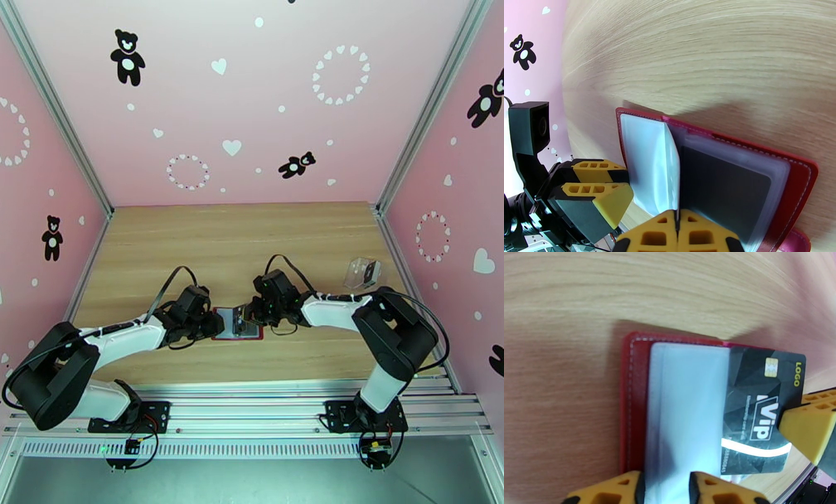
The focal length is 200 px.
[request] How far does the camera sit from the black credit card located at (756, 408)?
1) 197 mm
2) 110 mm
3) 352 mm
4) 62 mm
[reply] 2)
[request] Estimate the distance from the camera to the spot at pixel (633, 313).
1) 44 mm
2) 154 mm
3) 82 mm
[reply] 3)
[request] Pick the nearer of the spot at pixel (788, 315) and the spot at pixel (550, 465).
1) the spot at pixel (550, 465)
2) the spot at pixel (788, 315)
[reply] 1)
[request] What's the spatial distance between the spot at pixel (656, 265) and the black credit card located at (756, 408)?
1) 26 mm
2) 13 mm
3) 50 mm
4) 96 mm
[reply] 4)
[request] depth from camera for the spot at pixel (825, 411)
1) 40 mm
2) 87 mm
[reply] 2)
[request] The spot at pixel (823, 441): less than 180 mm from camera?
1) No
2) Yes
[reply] 2)
